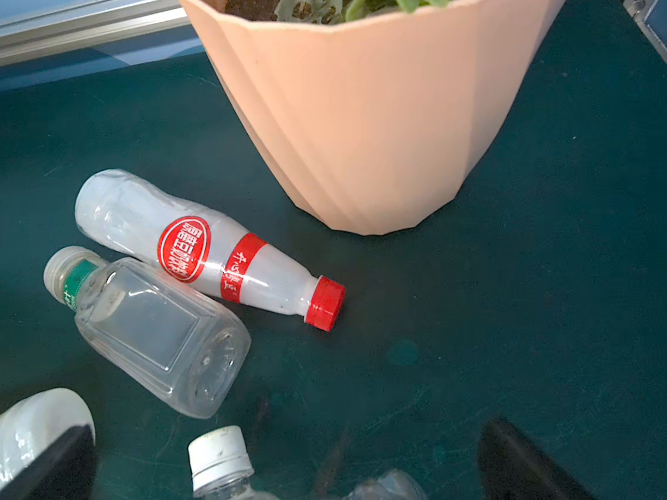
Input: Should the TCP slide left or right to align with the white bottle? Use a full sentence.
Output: From the hand's current position, the white bottle is to the left.
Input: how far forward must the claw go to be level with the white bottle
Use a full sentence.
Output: The axial distance from the jaws to the white bottle is 16 cm.
